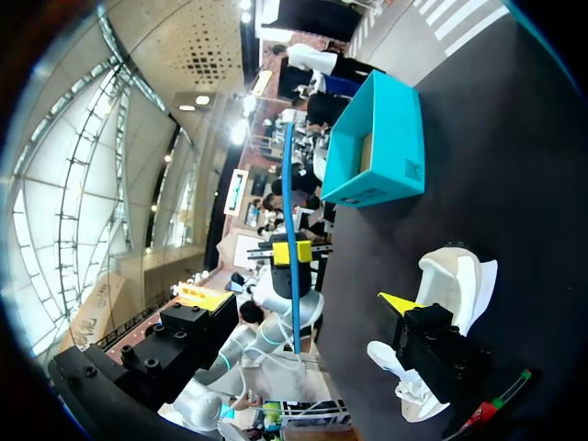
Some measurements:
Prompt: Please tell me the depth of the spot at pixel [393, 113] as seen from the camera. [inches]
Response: 13.5 inches

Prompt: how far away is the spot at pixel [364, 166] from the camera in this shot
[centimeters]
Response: 67.3 centimeters

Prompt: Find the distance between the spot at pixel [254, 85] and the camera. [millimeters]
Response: 4770 millimeters

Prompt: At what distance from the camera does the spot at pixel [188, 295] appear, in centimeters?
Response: 433.0 centimeters

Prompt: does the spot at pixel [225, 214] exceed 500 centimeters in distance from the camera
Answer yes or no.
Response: yes

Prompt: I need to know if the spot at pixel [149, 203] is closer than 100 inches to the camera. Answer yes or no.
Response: no

